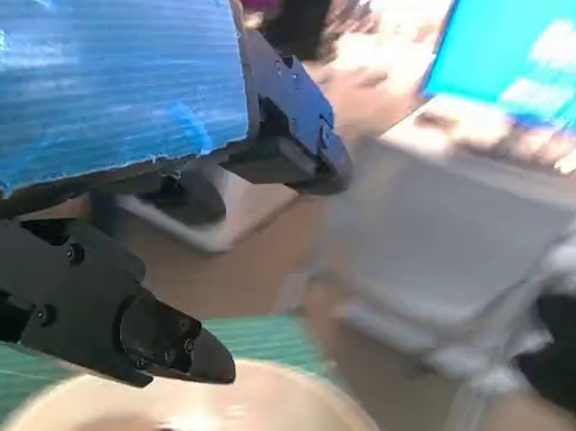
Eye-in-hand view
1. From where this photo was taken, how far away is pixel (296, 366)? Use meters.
0.436
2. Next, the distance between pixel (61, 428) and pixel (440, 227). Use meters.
0.940
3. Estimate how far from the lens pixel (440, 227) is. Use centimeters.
105.5
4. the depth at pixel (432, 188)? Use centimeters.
101.8
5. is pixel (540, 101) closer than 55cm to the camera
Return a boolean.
False
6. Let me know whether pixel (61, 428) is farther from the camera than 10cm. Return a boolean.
True
